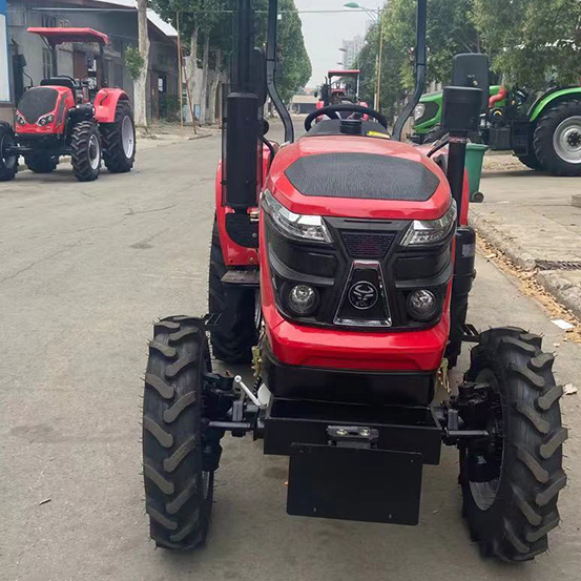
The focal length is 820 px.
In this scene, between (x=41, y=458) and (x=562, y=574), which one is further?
(x=41, y=458)

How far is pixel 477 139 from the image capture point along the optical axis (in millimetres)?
15314

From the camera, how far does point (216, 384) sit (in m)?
3.27

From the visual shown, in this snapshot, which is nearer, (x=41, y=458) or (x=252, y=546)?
(x=252, y=546)

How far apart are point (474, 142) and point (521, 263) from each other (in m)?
6.77

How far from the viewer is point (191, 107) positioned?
4134 cm

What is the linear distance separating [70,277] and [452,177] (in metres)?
4.96

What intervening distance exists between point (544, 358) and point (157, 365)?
4.73 ft

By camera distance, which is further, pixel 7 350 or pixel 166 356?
pixel 7 350

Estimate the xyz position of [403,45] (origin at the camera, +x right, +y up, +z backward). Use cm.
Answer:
(621, 1339, -4515)

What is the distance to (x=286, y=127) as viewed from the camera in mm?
4060

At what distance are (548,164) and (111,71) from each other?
33.9m

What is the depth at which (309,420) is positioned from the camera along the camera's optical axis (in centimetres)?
283

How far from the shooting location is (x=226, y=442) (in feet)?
13.6

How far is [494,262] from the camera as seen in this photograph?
28.7ft

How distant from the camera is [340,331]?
284 centimetres

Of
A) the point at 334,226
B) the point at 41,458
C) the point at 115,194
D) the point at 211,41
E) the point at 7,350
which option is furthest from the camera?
the point at 211,41

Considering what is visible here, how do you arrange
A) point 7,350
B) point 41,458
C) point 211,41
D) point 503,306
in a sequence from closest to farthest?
point 41,458
point 7,350
point 503,306
point 211,41

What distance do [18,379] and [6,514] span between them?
1.67 meters

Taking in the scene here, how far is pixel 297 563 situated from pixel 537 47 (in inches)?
428

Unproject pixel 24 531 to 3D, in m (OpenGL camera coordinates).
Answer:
(-1.06, -0.96, -3.27)

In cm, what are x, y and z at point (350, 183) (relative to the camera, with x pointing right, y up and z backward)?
(21, 37, -288)

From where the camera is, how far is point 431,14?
3788 centimetres
